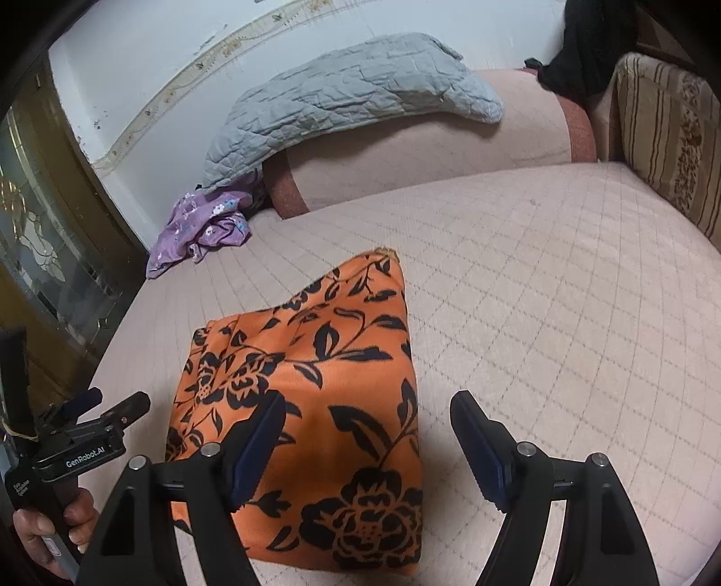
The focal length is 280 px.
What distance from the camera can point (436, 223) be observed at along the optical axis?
1.254 feet

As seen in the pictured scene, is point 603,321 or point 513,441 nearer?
point 513,441

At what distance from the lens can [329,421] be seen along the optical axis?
0.556ft

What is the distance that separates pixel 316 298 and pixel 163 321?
40.9 cm

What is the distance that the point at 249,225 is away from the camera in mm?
611

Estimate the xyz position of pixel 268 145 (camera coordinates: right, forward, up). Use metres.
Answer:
(-0.193, 0.449, 0.338)

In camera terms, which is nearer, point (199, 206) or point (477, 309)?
point (477, 309)

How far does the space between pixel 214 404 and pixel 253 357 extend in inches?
2.46

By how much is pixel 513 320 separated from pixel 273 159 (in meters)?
0.578

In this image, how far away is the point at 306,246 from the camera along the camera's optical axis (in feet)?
1.472

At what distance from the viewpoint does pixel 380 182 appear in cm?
53.3

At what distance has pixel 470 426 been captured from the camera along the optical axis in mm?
89

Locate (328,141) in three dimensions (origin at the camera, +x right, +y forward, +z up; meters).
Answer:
(-0.077, 0.483, 0.358)

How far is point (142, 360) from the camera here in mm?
395

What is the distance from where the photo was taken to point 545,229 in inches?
11.92

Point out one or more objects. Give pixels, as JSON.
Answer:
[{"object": "striped cushion", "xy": [667, 135]}]

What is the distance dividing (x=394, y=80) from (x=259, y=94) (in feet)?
1.248

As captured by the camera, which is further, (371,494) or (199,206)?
(199,206)
